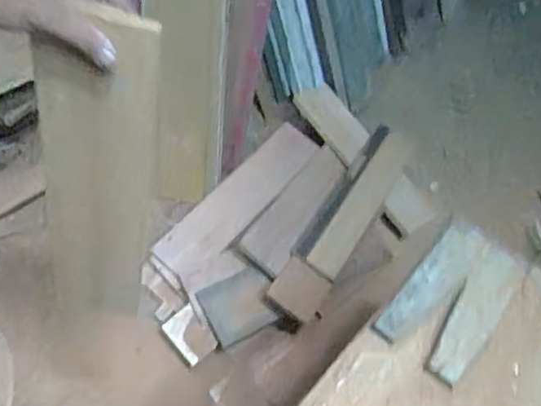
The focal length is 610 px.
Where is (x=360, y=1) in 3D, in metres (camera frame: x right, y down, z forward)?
(0.222, -0.498, 1.510)

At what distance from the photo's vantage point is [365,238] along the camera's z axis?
1.46 m

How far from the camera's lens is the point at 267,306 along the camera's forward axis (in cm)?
129.7

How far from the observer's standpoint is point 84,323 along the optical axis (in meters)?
1.46

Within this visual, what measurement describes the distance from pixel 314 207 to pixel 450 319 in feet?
2.20

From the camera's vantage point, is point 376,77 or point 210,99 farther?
point 376,77

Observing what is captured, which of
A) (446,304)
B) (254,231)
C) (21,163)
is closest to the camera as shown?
(446,304)

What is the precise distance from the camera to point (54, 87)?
1.47m

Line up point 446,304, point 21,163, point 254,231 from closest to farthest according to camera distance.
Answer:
point 446,304 < point 254,231 < point 21,163

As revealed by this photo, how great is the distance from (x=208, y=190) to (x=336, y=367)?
859 millimetres

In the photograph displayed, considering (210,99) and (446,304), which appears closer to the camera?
(446,304)

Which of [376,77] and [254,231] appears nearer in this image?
[254,231]

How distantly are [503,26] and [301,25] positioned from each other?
1.757 ft

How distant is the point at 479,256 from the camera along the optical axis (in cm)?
75.0

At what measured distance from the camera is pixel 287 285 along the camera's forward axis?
127.8 cm

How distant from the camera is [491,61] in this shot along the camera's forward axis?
1.61 m

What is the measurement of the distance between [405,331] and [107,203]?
99.6 centimetres

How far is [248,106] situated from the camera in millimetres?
1695

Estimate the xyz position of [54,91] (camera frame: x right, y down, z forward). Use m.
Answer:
(-0.516, -0.267, 1.481)

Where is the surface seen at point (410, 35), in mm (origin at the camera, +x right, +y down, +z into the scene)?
(365, -437, 1592)

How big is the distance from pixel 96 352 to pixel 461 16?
1.24m

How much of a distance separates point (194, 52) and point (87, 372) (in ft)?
2.49

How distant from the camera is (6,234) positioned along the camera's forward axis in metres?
1.53
